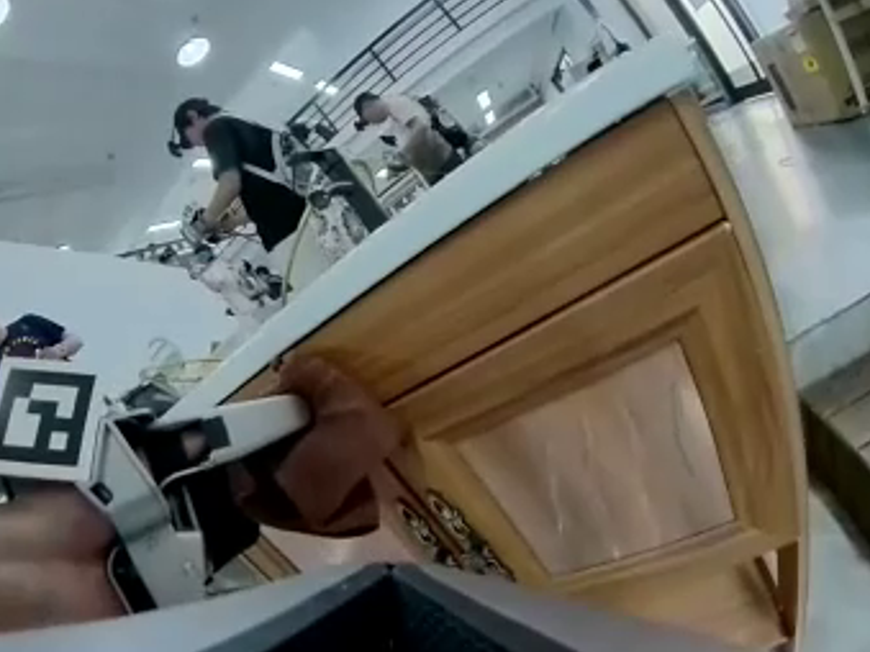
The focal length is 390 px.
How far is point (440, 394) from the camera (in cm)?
26.3
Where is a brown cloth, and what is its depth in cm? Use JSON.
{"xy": [314, 489], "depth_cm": 24.6}
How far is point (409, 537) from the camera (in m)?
0.339
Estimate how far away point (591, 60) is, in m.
3.739
